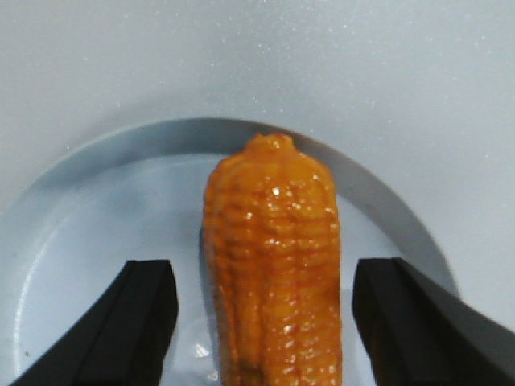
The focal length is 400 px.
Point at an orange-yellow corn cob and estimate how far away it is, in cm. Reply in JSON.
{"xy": [272, 225], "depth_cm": 11.6}
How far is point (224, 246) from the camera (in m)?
0.121
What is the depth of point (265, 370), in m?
0.117
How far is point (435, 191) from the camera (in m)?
0.160
